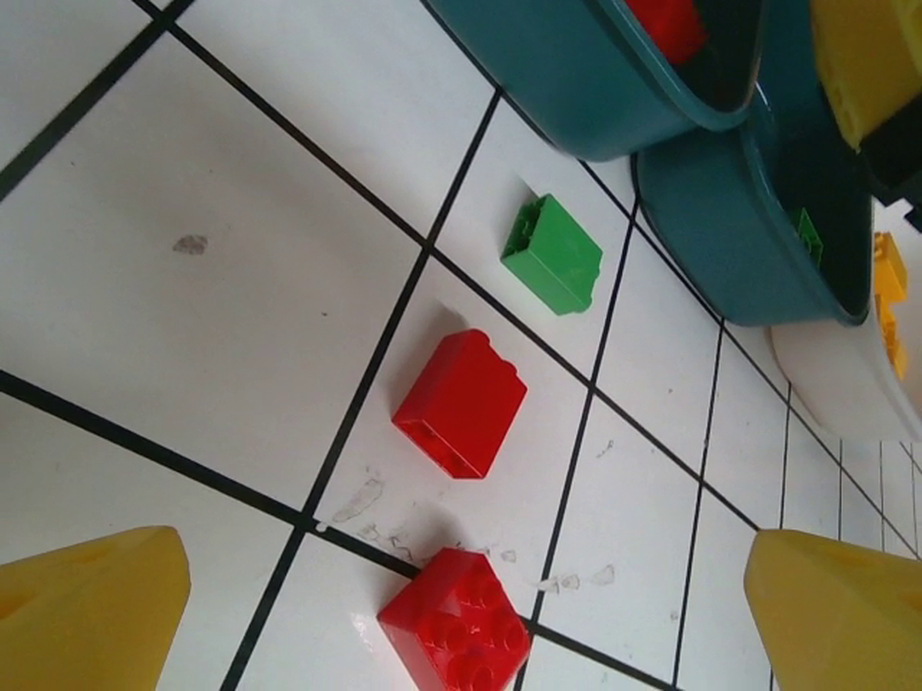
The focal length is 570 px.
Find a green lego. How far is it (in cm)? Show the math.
Location: (552, 255)
Edge pixels: (516, 217), (591, 293)
Size in the image = √((591 − 516)² + (293 − 217)²) = 107 px
Real size ≈ 4.4 cm
Distance from the camera = focal length × real size / size in the image = 570 × 4.4 / 107 = 23.4 cm
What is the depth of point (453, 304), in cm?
20.4
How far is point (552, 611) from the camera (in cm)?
21.2
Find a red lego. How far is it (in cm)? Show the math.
Location: (455, 632)
Edge pixels: (403, 660), (506, 598)
Size in the image = √((506 − 403)² + (660 − 598)²) = 120 px
Real size ≈ 3.4 cm
Distance from the camera = focal length × real size / size in the image = 570 × 3.4 / 120 = 16.1 cm
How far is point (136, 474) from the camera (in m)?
0.131
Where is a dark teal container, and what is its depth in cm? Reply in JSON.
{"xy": [584, 72], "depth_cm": 20.7}
